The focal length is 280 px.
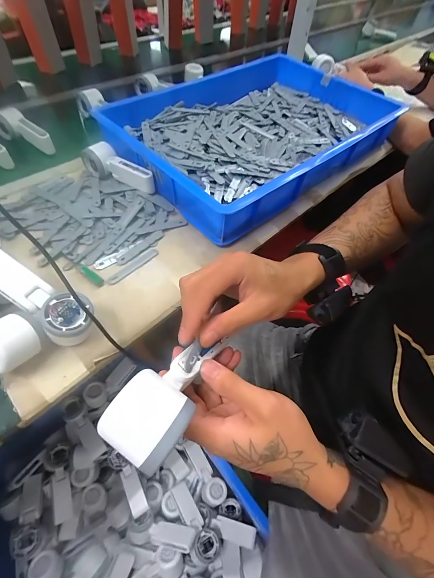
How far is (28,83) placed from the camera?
813 millimetres

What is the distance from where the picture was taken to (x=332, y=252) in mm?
327

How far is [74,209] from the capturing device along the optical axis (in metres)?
0.501

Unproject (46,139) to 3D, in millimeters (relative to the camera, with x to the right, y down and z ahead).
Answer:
(-361, -317, 587)

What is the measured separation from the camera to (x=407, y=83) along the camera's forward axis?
2.714ft

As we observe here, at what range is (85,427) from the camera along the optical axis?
0.679m

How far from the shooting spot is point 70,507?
64.4cm

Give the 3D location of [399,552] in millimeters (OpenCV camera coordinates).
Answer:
(147, 213, 223)

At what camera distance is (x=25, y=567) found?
579mm

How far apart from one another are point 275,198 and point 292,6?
169.1cm

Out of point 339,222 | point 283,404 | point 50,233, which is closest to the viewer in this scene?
point 283,404

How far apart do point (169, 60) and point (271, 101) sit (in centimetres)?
73.8

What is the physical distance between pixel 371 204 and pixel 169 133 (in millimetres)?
416

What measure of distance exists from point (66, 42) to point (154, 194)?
1.087 meters

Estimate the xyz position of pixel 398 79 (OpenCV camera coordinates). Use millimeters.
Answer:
(539, -626, 826)

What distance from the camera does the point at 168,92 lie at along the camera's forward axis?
0.646 metres

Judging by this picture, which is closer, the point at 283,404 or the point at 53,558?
the point at 283,404

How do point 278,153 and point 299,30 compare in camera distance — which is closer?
point 278,153

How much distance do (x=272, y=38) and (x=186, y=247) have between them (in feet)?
4.784

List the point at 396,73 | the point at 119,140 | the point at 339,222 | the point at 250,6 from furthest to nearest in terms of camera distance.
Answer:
1. the point at 250,6
2. the point at 396,73
3. the point at 119,140
4. the point at 339,222

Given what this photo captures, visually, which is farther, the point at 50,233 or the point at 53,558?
the point at 53,558

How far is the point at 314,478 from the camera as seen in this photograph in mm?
229

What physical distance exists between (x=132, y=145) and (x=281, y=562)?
0.695 m
